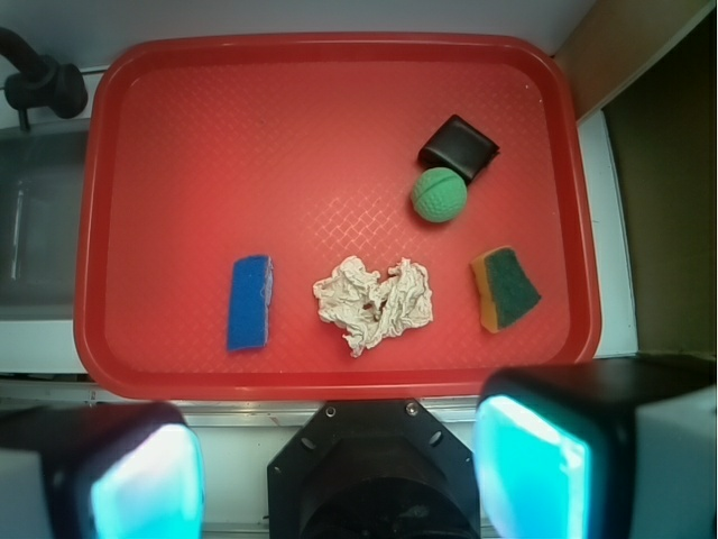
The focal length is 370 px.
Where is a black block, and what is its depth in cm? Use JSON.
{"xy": [458, 147], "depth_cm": 28.8}
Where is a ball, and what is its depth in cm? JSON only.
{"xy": [439, 194], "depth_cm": 27.1}
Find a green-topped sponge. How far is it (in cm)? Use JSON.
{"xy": [506, 289], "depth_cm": 27.0}
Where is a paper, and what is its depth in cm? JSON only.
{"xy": [374, 302], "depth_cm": 27.5}
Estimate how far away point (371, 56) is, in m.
0.310
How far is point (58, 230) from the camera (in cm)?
29.3
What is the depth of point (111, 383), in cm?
26.8
